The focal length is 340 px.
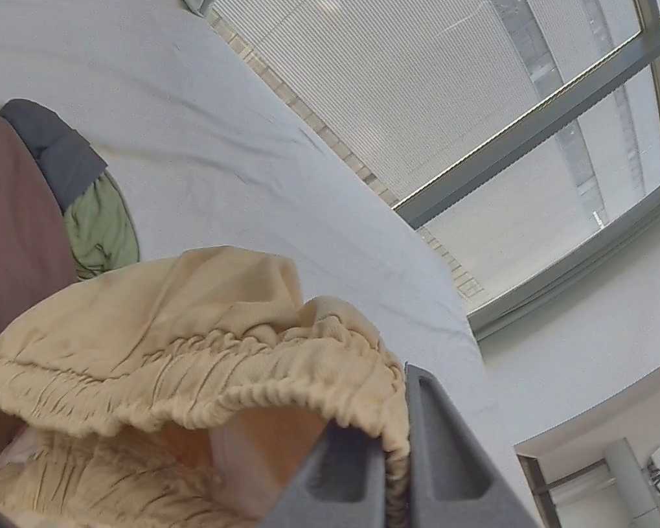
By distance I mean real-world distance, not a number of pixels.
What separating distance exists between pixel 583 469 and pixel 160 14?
10.262ft

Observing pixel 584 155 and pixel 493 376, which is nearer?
pixel 584 155

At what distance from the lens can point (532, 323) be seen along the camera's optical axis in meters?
1.943

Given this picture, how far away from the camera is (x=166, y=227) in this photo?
0.487m

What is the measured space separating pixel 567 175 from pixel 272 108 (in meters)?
1.549

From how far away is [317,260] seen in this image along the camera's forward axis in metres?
0.785

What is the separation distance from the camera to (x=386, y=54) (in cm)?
115.7

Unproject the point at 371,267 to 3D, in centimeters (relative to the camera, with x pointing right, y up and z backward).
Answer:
(12.1, -1.1, -99.2)

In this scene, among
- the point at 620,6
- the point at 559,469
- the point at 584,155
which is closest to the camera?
the point at 620,6

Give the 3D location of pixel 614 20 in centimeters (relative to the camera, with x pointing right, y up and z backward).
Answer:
(132.3, 110.5, -93.8)

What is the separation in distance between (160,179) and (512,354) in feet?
7.103

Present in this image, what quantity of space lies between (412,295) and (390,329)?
0.997 feet

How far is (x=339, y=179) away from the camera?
1166 millimetres

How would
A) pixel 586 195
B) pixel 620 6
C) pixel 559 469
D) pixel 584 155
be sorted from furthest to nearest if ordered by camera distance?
pixel 559 469 > pixel 586 195 > pixel 584 155 > pixel 620 6

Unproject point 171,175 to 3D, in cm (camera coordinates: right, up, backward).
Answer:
(-27.2, 13.9, -53.7)

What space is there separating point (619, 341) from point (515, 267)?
795 mm

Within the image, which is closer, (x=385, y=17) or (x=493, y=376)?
(x=385, y=17)

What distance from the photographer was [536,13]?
984mm

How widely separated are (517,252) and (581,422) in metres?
1.187

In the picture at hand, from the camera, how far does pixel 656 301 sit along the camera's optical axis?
140.1 centimetres

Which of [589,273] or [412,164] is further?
[589,273]

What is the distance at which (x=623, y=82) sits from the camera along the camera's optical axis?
1037 millimetres

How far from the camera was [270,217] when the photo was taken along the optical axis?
2.367 ft
